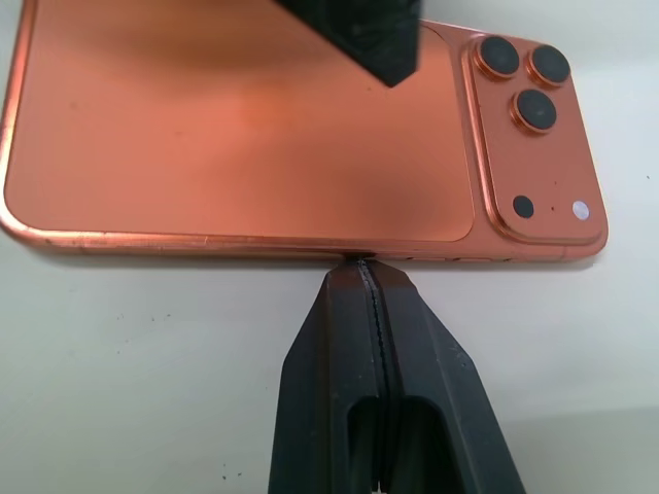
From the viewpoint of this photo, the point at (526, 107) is 0.12 m away.
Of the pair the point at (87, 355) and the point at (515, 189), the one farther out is the point at (515, 189).
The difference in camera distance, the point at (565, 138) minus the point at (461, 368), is 0.06 m.
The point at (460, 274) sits 0.10 m from the camera.
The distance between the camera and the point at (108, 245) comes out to 0.08 m.
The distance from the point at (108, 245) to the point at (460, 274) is 0.08 m.
